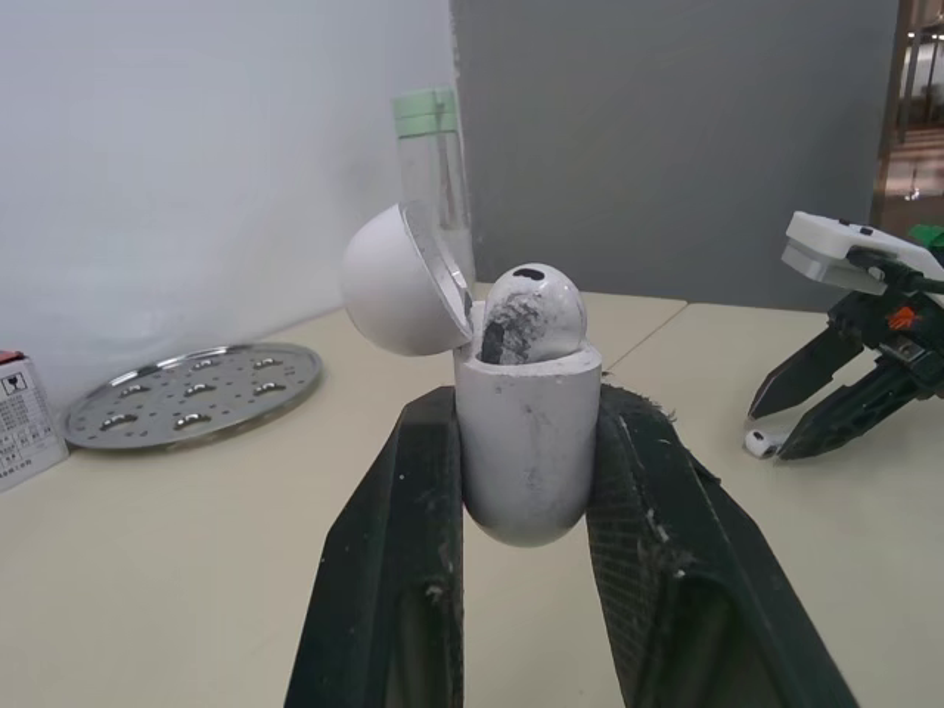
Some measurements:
(1) How long is the lid located at (x=428, y=111), measured along its longest visible side? Report lengths in centimetres. Roughly is fine.
Solution: 7 cm
(2) What width must the gripper clear to close on the lid located at (x=428, y=111)? Report lengths in centimetres. Roughly is fine.
Solution: 4 cm
(3) For the log: distance between the lid located at (x=428, y=111) and the earbud located at (x=536, y=313)? Report lengths in centimetres. Roughly is fine.
Solution: 62 cm
(4) depth from camera for the lid located at (x=428, y=111)
Report lengths in centimetres. Roughly is fine.
Solution: 64 cm
(5) For this image, determine the depth of the earbud located at (x=536, y=313). Report lengths in centimetres. Roughly is fine.
Solution: 8 cm
